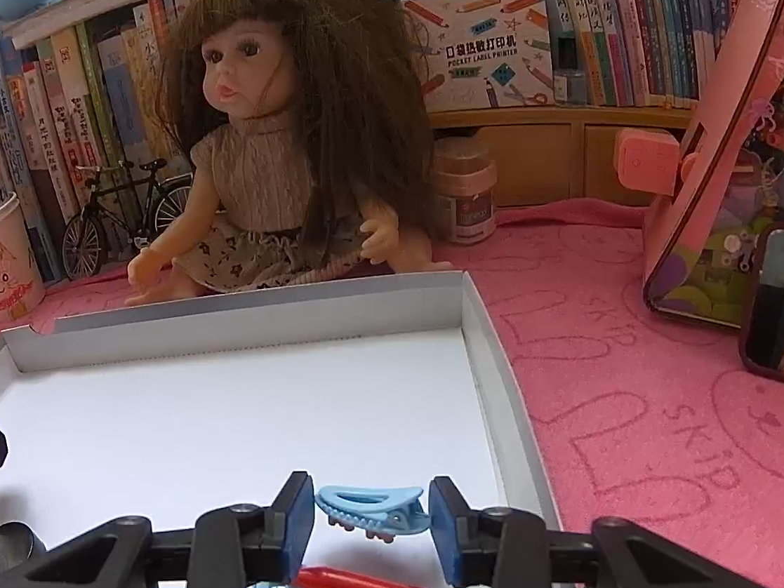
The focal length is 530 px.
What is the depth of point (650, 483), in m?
0.18
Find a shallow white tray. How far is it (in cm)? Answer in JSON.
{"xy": [171, 411], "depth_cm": 25.4}
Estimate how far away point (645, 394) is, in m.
0.23
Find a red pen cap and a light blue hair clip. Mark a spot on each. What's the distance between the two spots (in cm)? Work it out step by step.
Red pen cap: at (335, 586), depth ≈ 15.2 cm
Light blue hair clip: at (382, 513), depth ≈ 13.8 cm
Gap in the image plane ≈ 3.2 cm
Depth gap = 15.2 - 13.8 = 1.4 cm
Straight-line distance = sqrt(gap in the image plane^2 + depth gap^2) = sqrt(3.2^2 + 1.4^2) = 3.5 cm
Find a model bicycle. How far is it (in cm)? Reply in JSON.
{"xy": [85, 234], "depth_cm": 41.9}
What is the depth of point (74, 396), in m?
0.27
